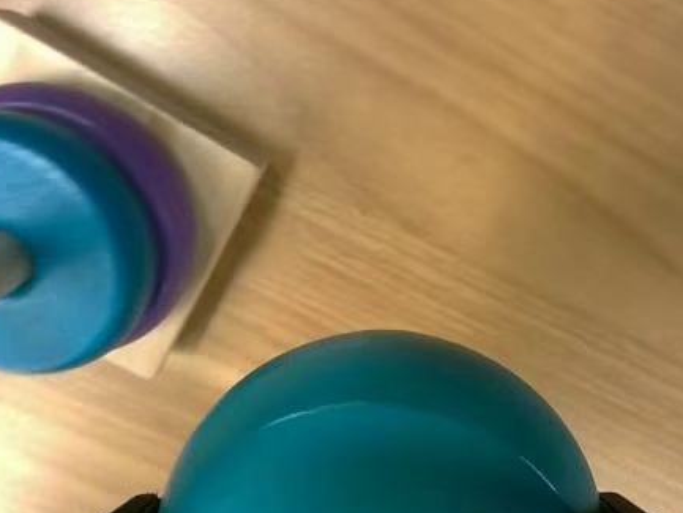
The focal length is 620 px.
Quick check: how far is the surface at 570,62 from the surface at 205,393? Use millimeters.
169 mm
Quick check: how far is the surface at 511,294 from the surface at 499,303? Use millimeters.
5 mm
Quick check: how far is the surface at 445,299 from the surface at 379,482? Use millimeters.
141 mm
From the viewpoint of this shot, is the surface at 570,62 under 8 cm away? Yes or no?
no
